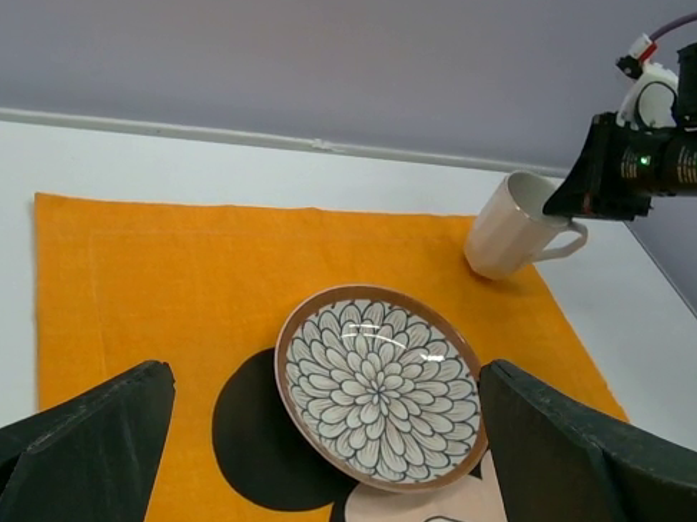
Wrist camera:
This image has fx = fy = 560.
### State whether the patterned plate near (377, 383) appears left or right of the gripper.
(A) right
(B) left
(A)

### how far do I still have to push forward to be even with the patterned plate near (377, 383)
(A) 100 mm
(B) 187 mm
(B)

